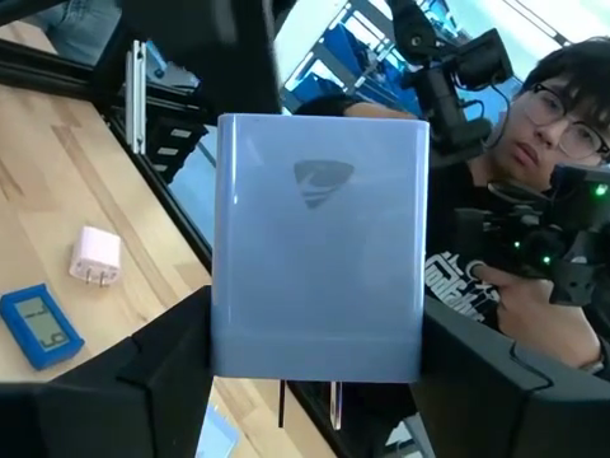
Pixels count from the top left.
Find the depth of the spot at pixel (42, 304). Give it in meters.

It's roughly 0.306 m from the lens.

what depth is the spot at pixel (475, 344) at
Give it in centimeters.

7.6 cm, roughly.

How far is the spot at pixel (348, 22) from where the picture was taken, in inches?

134.3 in or so.

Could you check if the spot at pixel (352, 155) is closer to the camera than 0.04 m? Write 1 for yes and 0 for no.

0

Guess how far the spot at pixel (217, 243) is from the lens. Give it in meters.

Estimated at 0.084 m.

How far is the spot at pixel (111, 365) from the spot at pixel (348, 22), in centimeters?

I'd say 378.1 cm.

